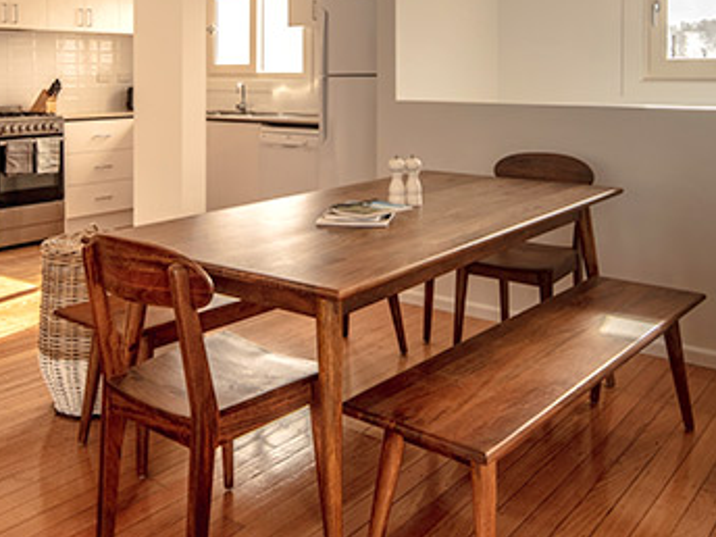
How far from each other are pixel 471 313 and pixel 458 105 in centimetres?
106

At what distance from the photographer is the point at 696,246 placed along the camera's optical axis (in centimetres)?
377

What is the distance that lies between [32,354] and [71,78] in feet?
13.0

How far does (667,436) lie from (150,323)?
1.77 meters

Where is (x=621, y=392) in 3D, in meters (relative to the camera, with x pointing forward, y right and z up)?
(3.45, 1.03, -0.48)

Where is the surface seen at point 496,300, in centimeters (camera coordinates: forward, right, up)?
(444, 70, -16)

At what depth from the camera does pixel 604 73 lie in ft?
16.9

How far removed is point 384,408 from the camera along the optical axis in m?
2.05

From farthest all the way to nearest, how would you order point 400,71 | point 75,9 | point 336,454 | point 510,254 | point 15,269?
point 75,9
point 15,269
point 400,71
point 510,254
point 336,454

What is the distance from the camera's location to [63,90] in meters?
7.21

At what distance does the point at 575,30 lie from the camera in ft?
17.1

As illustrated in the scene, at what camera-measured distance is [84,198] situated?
6.70 metres

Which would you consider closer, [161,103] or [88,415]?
[88,415]

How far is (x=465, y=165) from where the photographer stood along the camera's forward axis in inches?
172

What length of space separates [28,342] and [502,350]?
8.34 feet

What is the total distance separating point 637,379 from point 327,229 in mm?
1756

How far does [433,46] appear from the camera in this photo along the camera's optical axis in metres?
4.95

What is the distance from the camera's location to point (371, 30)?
494 cm

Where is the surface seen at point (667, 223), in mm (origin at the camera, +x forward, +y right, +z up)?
(3818, 1348, 199)

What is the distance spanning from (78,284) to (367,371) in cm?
120

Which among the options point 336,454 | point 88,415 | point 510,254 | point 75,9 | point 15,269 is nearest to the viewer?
point 336,454

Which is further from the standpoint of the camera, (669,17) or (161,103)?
(669,17)

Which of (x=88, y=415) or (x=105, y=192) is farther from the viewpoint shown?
(x=105, y=192)
